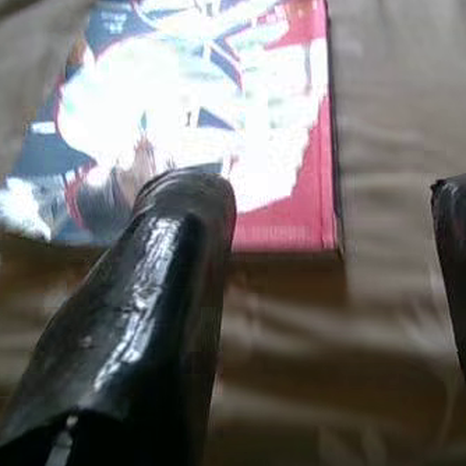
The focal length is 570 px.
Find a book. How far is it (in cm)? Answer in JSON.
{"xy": [211, 83], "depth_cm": 31.9}
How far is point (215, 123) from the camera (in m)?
0.30
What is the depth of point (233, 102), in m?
0.31
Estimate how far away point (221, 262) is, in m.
0.08
